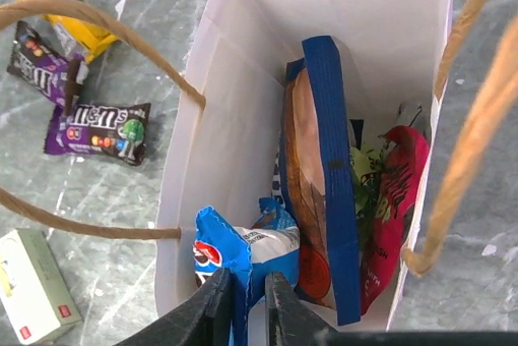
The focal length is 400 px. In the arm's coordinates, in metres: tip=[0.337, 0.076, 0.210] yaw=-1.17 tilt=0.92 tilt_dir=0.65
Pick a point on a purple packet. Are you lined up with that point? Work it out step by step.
Purple packet: pixel (57, 77)
Where the gripper would land if it went straight down: (256, 273)
Error right in the picture: about -0.264 m
Error up in the picture: about 0.163 m
Picture right, in the arm's axes = (cos(yaw), sin(yaw)) = (cos(-1.17), sin(-1.17)) = (0.390, -0.921)
Picture up, in the arm's axes = (-sin(yaw), cos(yaw)) = (0.921, 0.390)
Move = error right * picture right + error up * picture up = -0.264 * (0.390, -0.921) + 0.163 * (0.921, 0.390) = (0.047, 0.307) m
New position = tip + move = (0.337, 0.076) + (0.047, 0.307) = (0.384, 0.383) m
Distance to move = sqrt(0.047^2 + 0.307^2) = 0.311 m
Lined up (within 0.02 m)? 0.311 >= 0.02, so no
